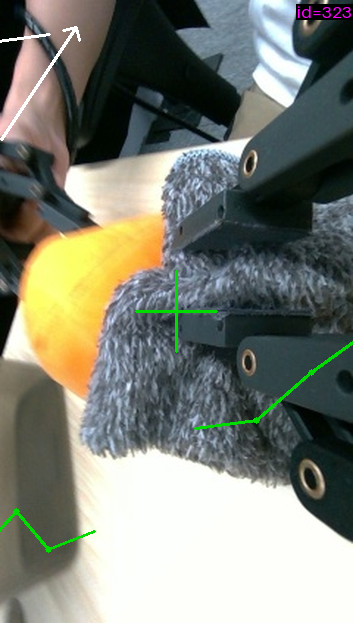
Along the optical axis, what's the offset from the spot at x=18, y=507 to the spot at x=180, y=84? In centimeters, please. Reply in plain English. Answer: Compared with the spot at x=18, y=507, the spot at x=180, y=84 is farther from the lens by 17.2 centimeters.
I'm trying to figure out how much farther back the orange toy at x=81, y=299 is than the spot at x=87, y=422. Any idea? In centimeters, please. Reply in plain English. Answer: In this image, the orange toy at x=81, y=299 is behind the spot at x=87, y=422 by roughly 3.4 centimeters.
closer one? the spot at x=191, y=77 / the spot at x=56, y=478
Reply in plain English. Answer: Between the spot at x=191, y=77 and the spot at x=56, y=478, the one more in the foreground is the spot at x=56, y=478.
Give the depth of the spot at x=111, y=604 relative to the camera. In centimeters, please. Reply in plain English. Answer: Seen from the camera, the spot at x=111, y=604 lies at a depth of 25.1 centimeters.
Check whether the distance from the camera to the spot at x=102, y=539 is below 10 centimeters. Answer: No.
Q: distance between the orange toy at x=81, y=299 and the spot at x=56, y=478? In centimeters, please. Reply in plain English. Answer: A string stretched from the orange toy at x=81, y=299 to the spot at x=56, y=478 would measure 25.0 centimeters.
